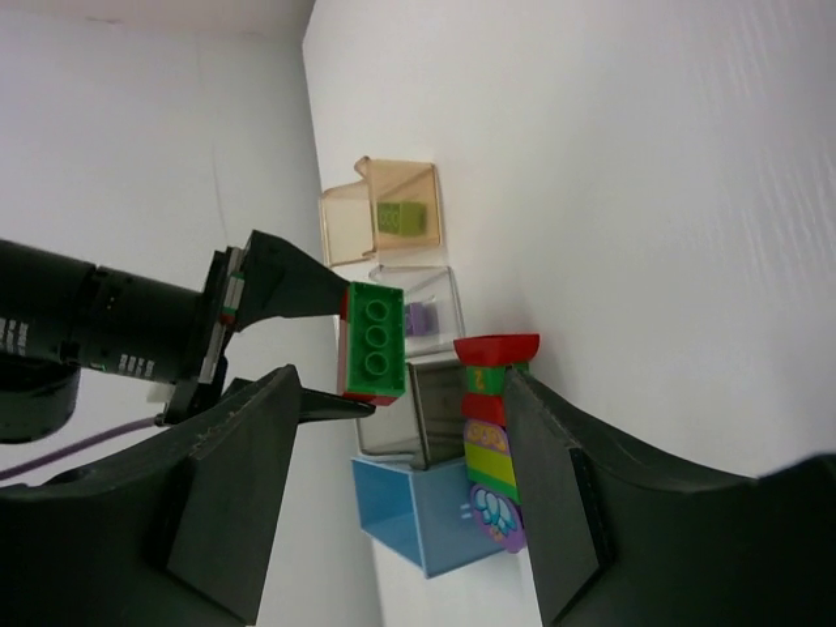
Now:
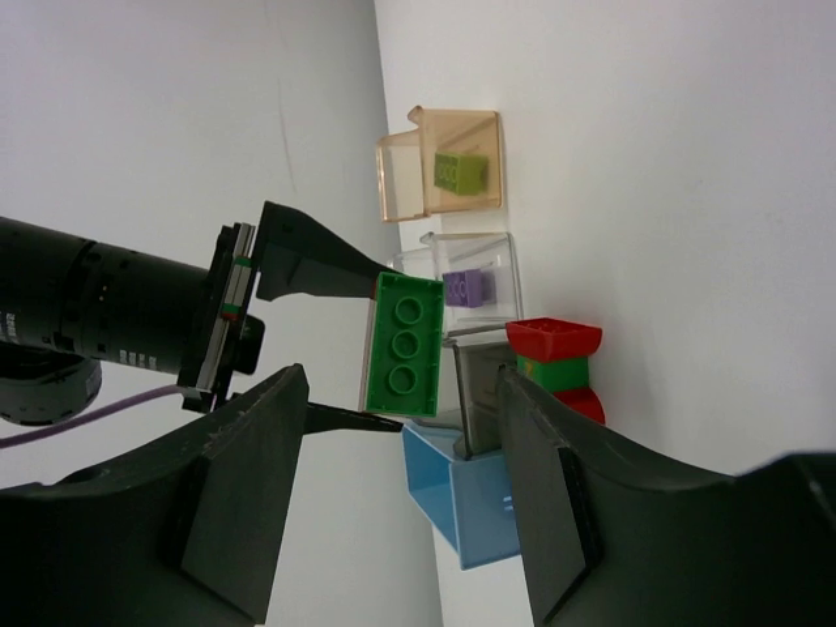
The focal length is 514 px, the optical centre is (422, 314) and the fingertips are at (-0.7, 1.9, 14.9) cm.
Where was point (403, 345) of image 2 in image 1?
[374, 337]
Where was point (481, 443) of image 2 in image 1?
[437, 454]
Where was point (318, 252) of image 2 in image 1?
[297, 272]
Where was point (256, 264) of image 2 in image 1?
[248, 279]
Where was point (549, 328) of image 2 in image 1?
[494, 338]
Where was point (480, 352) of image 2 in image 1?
[430, 371]
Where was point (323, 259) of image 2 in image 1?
[301, 278]
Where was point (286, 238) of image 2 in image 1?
[272, 258]
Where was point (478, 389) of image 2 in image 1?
[432, 404]
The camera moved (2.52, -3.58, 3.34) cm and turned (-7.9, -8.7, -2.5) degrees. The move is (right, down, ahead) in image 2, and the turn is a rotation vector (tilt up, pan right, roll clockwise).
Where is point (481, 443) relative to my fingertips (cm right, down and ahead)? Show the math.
In image 1: (437, 454)
Lens distortion: small
Without the rotation = (437, 454) rotated by (7.9, 8.7, 2.5) degrees = (510, 384)
Shift in y = 384 - 443 = -59 px
Pixels from centre = 384 - 314 = 70 px
Depth = (focal length × move down - pixels from centre × move ahead) / shift = (514 × (-3.58) - 70 × 3.34) / (-59) = (-1840.12 - 233.8) / (-59) = -2073.92 / (-59) = 35.2 cm
Right of the camera = (x - centre x) × depth / focal length = (481 - 422) × 35.2 / 514 = 4.0 cm
Down from the camera = (y - centre y) × depth / focal length = (443 - 314) × 35.2 / 514 = 8.8 cm
From the fingertips = (right, down, depth) - fingertips = (4.0, 8.8, 35.2) - (-0.7, 1.9, 14.9) = (4.7, 6.9, 20.3) cm
Between the fingers? no
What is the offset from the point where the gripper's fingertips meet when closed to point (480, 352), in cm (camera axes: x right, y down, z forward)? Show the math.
In image 1: (430, 371)
Lens distortion: small
Without the rotation = (430, 371) rotated by (7.9, 8.7, 2.5) degrees = (508, 302)
Shift in y = 302 - 352 = -50 px
Pixels from centre = 302 - 314 = -12 px
Depth = (focal length × move down - pixels from centre × move ahead) / shift = (514 × (-3.58) - (-12) × 3.34) / (-50) = (-1840.12 - (-40.08)) / (-50) = -1800.04 / (-50) = 36.0 cm
Right of the camera = (x - centre x) × depth / focal length = (480 - 422) × 36.0 / 514 = 4.1 cm
Down from the camera = (y - centre y) × depth / focal length = (352 - 314) × 36.0 / 514 = 2.7 cm
From the fingertips = (right, down, depth) - fingertips = (4.1, 2.7, 36.0) - (-0.7, 1.9, 14.9) = (4.8, 0.8, 21.1) cm
Between the fingers? no
